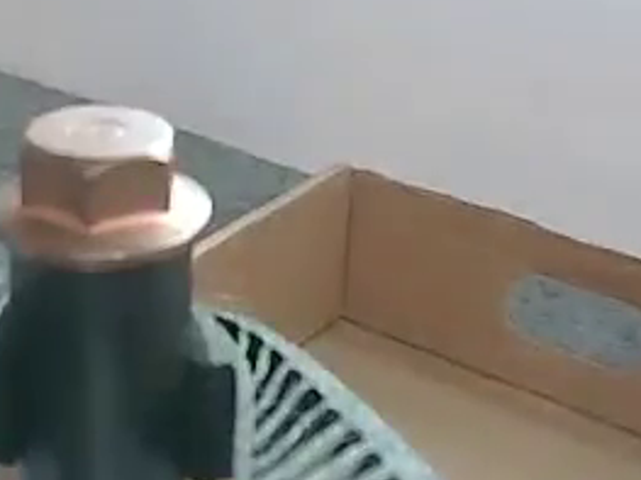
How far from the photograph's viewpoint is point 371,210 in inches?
16.14

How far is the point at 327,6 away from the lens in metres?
0.52

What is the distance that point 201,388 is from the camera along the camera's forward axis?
0.12 metres

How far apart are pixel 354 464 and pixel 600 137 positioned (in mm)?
401

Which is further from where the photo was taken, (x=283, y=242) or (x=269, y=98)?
(x=269, y=98)

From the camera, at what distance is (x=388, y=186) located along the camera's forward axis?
15.88 inches

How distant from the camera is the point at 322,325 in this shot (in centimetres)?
42.6

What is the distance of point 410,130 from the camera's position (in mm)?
523

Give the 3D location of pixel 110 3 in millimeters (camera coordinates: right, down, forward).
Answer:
(-113, -128, 589)

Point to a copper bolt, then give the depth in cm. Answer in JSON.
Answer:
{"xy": [98, 176], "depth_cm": 10.2}

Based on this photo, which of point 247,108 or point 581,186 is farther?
point 247,108

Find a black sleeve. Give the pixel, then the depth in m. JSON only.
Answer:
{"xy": [88, 469], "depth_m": 0.114}

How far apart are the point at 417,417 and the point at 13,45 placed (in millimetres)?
369

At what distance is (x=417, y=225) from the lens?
1.323 ft

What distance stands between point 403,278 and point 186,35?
0.22 m

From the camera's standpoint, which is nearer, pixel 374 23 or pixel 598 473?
pixel 598 473

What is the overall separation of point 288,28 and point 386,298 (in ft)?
0.57

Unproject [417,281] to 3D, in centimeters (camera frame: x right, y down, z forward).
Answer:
(3.5, 1.4, 41.2)

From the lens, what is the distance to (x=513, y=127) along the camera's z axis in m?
0.50
